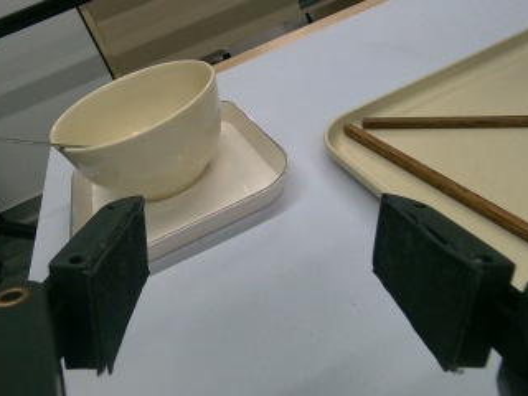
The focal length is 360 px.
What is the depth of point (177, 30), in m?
1.35
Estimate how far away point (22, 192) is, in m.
1.45
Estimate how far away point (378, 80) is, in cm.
30.7
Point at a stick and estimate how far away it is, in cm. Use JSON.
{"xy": [509, 221], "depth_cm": 16.1}
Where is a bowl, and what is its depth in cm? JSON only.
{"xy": [146, 103], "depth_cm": 30.0}
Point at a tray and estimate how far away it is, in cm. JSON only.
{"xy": [238, 187], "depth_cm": 24.9}
